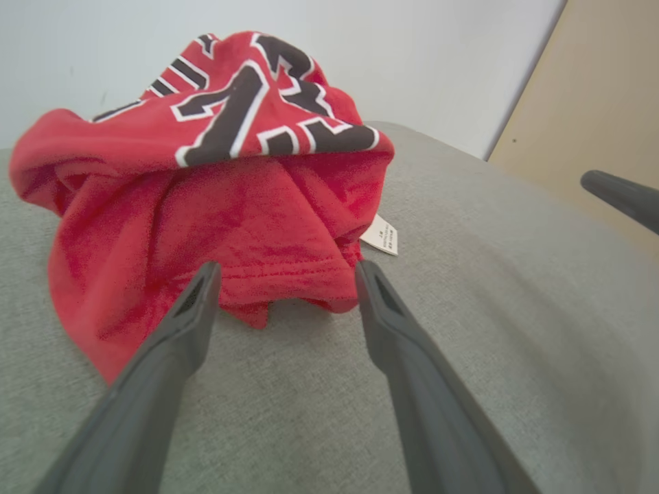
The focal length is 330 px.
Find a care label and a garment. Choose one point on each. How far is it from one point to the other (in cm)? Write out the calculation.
Care label: pixel (380, 235), depth ≈ 24.9 cm
Garment: pixel (224, 172), depth ≈ 13.1 cm
Gap across the image ≈ 9.7 cm
Depth gap = 24.9 - 13.1 = 11.8 cm
Total distance = √(gap across the image² + depth gap²) = √(9.7² + 11.8²) = 15.3 cm
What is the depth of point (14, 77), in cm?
38.8
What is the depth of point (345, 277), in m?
0.142
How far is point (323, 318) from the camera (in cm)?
18.6
